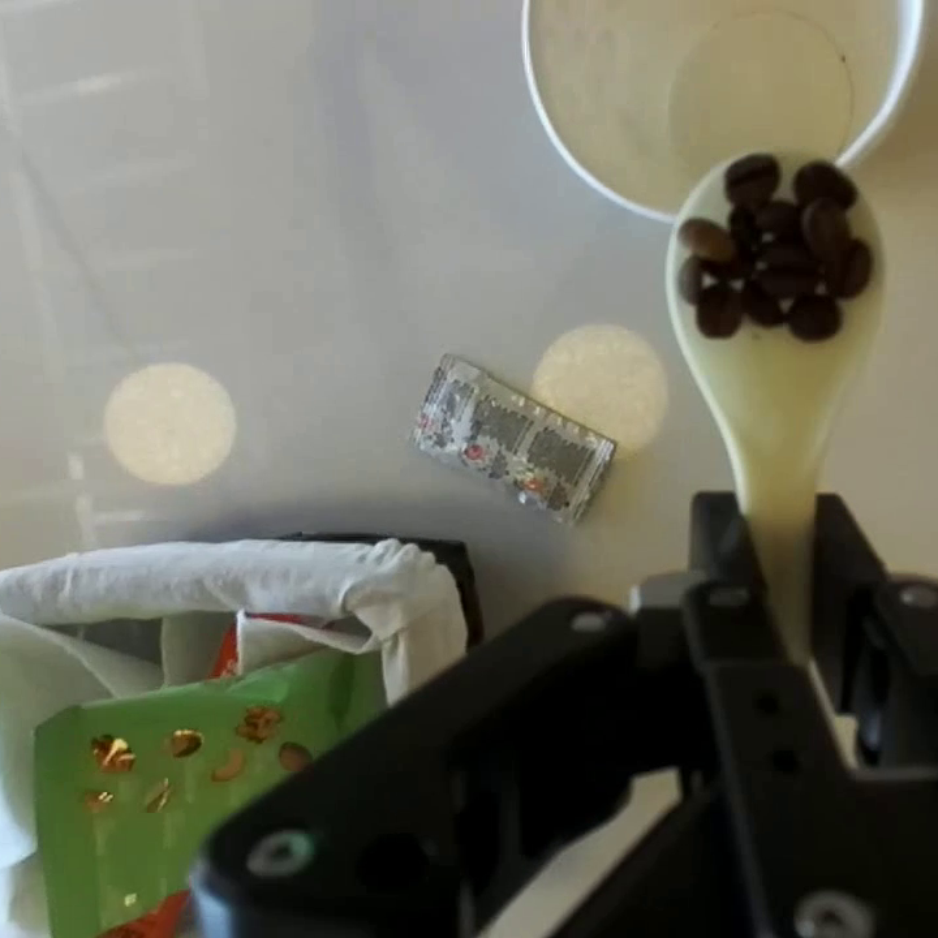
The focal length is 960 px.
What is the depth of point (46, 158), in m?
0.388
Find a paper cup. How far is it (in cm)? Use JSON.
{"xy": [611, 97], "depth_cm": 26.7}
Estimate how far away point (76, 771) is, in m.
0.273
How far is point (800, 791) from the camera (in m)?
0.084
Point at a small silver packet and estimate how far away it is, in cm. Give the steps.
Location: (513, 438)
Endpoints: (427, 395), (600, 487)
Apparent size = √((600 - 427)² + (487 - 395)²) = 196 px
Real size ≈ 7.5 cm
Distance = focal length · real size / apparent size = 960 · 7.5 / 196 = 36.7 cm
